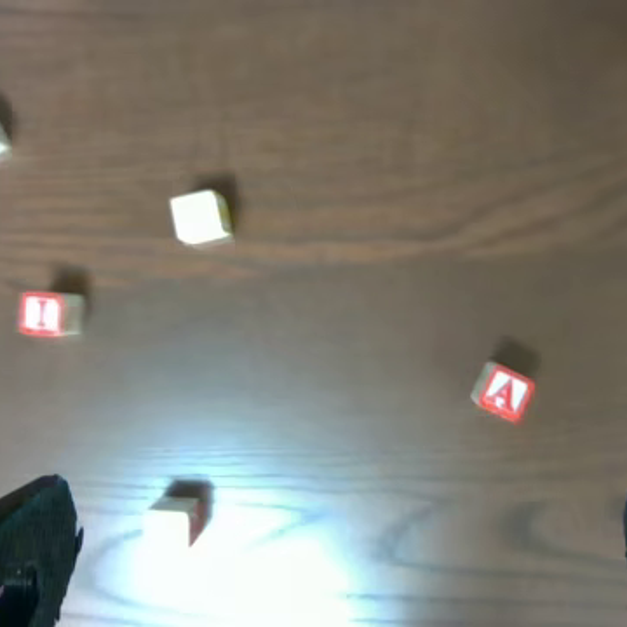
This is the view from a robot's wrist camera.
**Is the block at (504, 392) closer to the left or right edge of the photo? Return JSON.**
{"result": "right"}

**If this photo were rotated 360 degrees, which side would the block at (504, 392) be on, right or left? Return JSON.**
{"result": "right"}

